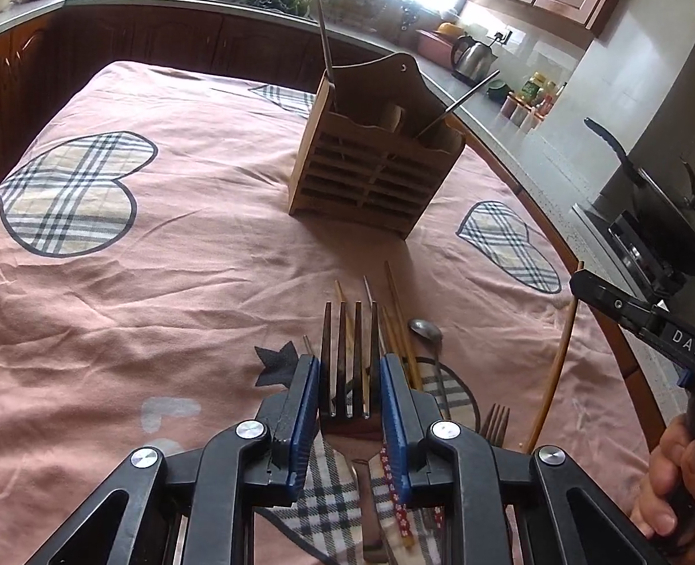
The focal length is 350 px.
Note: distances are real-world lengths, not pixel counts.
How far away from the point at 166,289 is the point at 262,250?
0.10 meters

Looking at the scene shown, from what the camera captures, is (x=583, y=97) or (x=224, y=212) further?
(x=583, y=97)

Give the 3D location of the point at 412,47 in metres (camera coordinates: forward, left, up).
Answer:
(1.548, -0.346, 1.234)

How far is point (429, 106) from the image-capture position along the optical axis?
34.1 cm

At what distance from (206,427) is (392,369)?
143 millimetres

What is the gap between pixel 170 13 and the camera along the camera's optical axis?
894 mm

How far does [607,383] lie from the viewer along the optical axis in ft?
1.22

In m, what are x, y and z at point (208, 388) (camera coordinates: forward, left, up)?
(0.205, 0.088, -0.067)

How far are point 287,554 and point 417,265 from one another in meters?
0.30

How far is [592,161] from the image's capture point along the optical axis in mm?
788

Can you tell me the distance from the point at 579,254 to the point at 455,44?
4.237 feet

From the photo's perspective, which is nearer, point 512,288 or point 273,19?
point 512,288

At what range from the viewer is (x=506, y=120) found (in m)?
1.07

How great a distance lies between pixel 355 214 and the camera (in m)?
0.37

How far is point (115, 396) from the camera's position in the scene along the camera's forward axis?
0.17 m

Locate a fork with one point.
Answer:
[351, 431]

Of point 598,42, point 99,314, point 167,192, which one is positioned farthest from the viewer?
point 598,42

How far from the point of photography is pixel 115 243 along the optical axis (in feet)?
0.79
